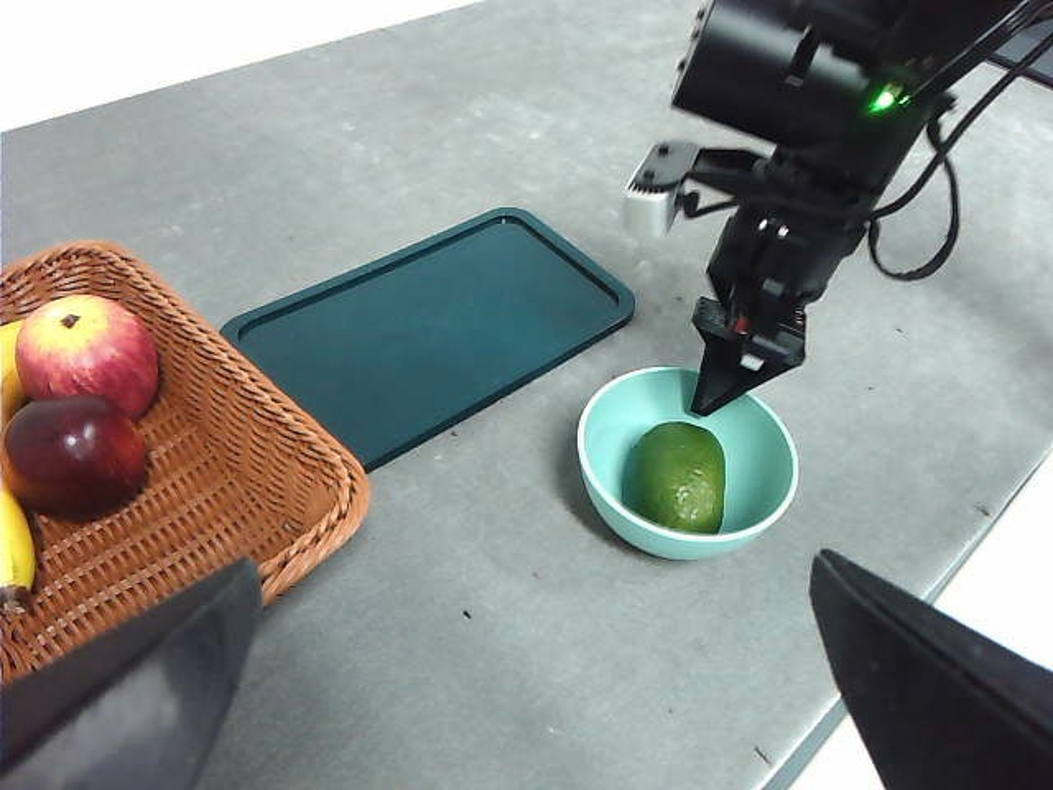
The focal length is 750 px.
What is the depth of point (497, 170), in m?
0.68
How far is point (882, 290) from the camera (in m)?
0.60
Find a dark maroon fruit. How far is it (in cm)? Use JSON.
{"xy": [71, 456], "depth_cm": 37.4}
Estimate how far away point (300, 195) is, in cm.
64.1
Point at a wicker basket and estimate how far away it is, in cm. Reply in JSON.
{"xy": [249, 478], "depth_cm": 42.8}
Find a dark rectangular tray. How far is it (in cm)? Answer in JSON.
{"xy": [431, 323], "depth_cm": 53.9}
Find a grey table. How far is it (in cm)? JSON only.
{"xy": [496, 660], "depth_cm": 38.1}
